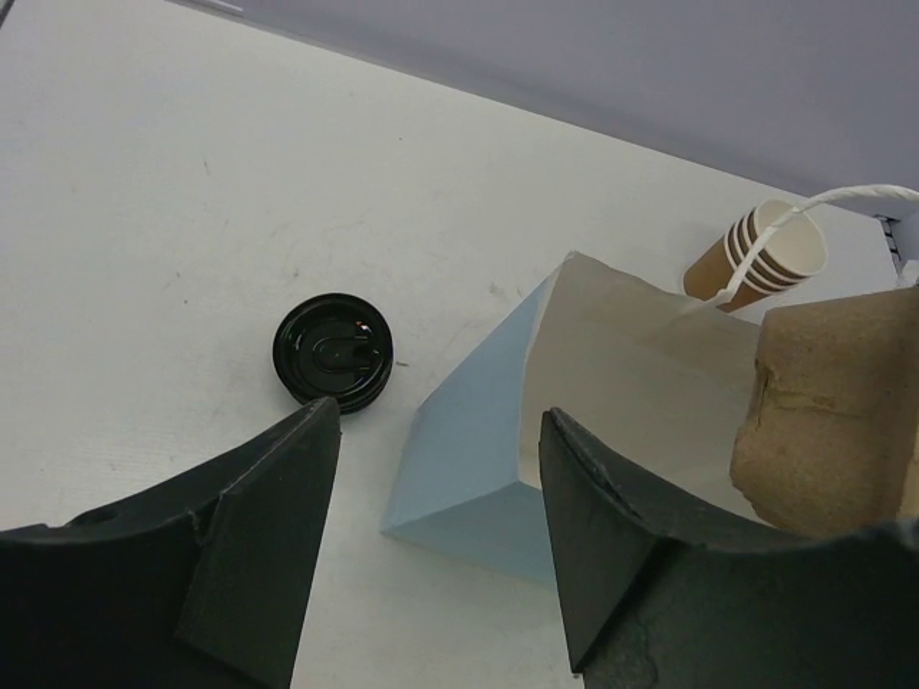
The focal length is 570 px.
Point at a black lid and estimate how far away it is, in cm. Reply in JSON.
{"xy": [333, 353], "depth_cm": 44.0}
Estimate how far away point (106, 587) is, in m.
0.053
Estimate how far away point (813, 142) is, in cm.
74.2
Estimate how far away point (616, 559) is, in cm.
7.7
